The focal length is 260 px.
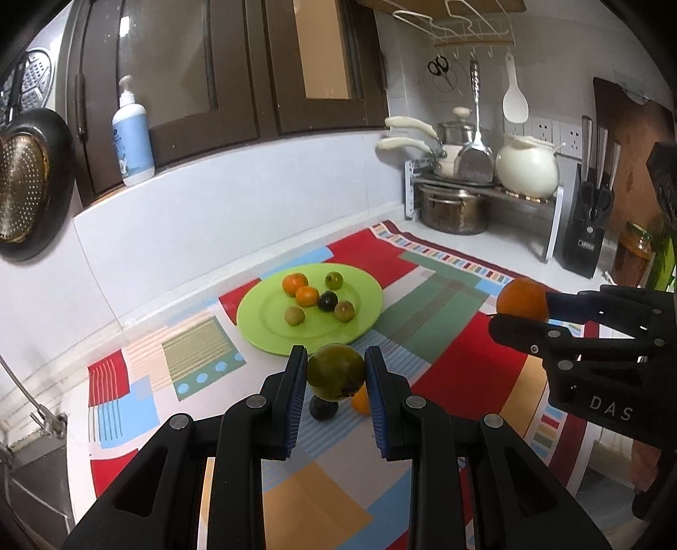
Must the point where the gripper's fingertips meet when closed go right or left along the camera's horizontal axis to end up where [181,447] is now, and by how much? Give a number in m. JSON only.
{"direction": "left", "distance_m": 0.041}

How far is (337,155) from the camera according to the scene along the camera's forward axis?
493 mm

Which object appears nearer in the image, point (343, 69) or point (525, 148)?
point (525, 148)

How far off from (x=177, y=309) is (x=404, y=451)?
429 millimetres

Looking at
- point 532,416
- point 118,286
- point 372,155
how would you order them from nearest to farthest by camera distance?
point 532,416, point 118,286, point 372,155

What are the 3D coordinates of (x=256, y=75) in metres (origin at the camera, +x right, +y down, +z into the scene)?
(-0.156, -0.415, 0.367)

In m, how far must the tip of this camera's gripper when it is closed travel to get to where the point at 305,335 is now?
0.21

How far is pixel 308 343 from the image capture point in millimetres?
316

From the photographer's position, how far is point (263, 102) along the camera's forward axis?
406 millimetres

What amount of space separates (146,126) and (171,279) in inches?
10.18

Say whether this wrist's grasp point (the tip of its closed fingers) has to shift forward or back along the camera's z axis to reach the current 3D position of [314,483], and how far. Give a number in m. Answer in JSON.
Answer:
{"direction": "forward", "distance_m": 0.048}

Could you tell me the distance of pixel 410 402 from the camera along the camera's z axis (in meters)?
0.07

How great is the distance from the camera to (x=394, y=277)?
0.45 m

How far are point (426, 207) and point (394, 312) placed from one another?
363mm

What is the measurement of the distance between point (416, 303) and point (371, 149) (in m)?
0.39

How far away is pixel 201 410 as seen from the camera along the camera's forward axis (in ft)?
0.82

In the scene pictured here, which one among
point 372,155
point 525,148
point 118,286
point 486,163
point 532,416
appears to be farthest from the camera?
point 372,155

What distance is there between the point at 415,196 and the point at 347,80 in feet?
1.19

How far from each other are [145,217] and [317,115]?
415 millimetres

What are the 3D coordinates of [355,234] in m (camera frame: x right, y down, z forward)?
(0.044, -0.118, 0.576)

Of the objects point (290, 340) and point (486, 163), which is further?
point (486, 163)

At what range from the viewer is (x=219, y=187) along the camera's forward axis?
0.37 meters

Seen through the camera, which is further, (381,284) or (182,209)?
(381,284)

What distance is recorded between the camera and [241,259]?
44.6 cm

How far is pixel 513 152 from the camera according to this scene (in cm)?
38.3

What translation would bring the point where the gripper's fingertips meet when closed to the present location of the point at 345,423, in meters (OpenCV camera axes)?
(0.010, 0.099, 0.100)

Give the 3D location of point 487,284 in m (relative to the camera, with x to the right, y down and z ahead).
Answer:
(0.261, -0.005, 0.394)
